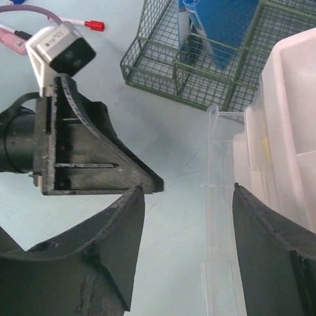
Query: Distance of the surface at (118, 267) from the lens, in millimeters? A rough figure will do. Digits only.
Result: 95
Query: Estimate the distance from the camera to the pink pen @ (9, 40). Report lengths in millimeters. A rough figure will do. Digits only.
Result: 519
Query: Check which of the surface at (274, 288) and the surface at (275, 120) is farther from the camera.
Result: surface at (275, 120)
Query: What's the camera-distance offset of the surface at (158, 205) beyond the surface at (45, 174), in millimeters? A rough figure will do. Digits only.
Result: 166
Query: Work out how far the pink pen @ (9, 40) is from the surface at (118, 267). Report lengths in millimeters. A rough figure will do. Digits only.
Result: 542
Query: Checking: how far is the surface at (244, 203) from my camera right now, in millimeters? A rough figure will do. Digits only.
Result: 116
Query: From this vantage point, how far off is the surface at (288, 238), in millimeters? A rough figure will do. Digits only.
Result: 77
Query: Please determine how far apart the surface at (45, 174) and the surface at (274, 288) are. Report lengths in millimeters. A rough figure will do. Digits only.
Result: 203
